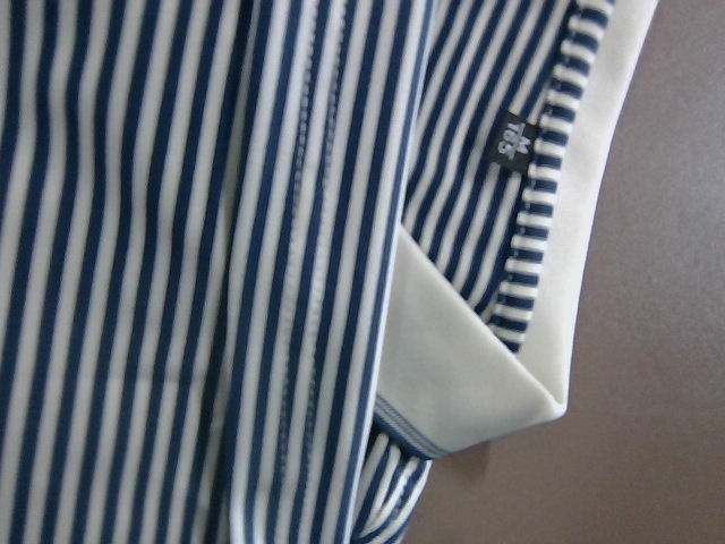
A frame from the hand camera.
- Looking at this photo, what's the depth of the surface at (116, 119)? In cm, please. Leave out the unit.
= 10.9
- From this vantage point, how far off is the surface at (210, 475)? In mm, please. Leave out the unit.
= 130
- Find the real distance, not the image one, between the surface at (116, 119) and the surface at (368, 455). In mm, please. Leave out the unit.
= 103
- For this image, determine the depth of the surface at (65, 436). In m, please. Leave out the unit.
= 0.117
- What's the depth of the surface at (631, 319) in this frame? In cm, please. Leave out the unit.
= 18.0
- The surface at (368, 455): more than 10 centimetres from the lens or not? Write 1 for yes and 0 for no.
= 1
